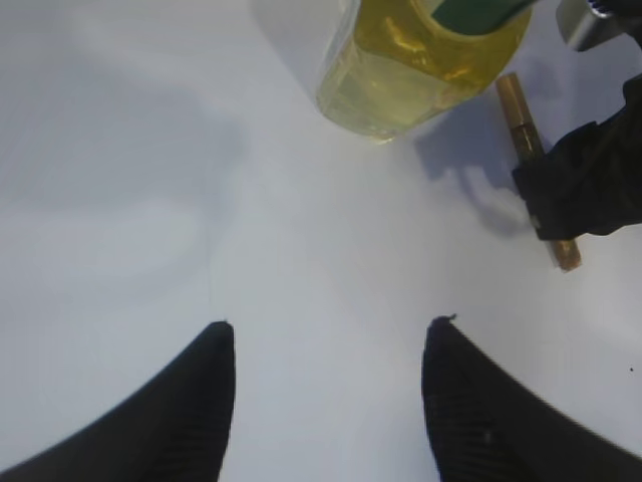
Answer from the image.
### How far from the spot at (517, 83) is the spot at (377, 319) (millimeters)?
170 millimetres

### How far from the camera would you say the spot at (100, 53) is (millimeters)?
275 millimetres

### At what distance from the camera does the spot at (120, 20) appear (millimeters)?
276 millimetres

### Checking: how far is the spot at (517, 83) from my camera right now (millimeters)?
309 millimetres

